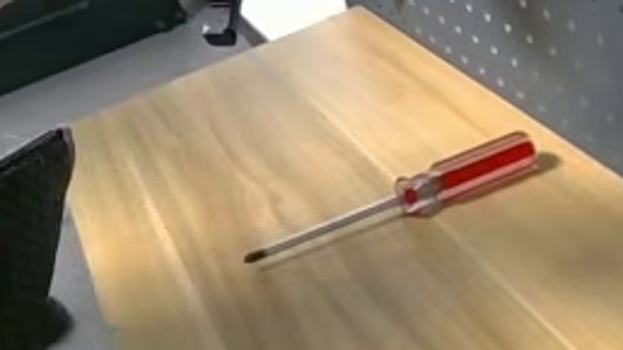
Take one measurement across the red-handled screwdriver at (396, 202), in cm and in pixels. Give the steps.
True size ≈ 17.9 cm
Edge pixels: (250, 262), (534, 147)
Size in pixels = √((534 - 250)² + (262 - 147)²) = 306 px
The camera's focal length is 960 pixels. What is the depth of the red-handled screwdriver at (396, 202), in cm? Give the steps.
Depth = focal length × true size / size in pixels = 960 × 17.9 / 306 = 56.2 cm
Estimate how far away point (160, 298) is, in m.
0.55
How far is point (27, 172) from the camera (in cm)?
8.8
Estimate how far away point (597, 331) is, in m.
0.43
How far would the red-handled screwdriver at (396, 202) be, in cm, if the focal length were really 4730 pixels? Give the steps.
Depth = focal length × true size / size in pixels = 4730 × 17.9 / 306 = 276.7 cm
